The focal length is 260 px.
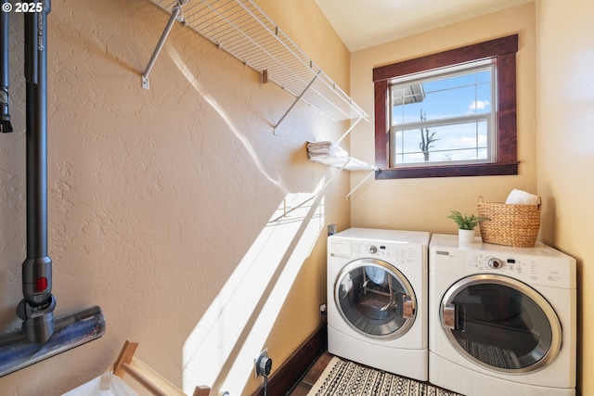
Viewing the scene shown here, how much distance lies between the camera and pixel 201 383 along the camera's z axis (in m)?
1.06

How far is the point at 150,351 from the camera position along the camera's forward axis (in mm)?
866

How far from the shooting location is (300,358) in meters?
1.72

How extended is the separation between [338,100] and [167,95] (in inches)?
51.5

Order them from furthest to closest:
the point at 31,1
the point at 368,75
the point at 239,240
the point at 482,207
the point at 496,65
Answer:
1. the point at 368,75
2. the point at 496,65
3. the point at 482,207
4. the point at 239,240
5. the point at 31,1

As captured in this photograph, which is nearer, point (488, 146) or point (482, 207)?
point (482, 207)

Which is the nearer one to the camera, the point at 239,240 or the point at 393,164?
the point at 239,240

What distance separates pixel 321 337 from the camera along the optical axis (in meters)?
2.01

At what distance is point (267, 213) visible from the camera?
142 centimetres

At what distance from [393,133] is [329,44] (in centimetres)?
101

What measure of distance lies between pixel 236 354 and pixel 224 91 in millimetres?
1209

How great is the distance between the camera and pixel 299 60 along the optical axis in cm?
131

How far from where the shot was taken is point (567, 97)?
1.49 m

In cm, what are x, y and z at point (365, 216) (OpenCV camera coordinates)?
(68, 18, 257)

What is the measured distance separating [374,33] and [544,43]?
123 centimetres

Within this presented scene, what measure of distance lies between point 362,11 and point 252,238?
1.99 m

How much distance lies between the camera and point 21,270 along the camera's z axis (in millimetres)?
587

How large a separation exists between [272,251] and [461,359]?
4.32ft

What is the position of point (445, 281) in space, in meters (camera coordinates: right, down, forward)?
(0.92, 0.51, 1.60)

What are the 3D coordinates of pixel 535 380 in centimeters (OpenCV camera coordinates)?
(129, 99, 140)

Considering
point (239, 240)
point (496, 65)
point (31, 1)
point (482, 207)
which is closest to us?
point (31, 1)

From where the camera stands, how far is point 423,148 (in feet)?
7.97

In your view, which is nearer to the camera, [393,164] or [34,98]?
[34,98]
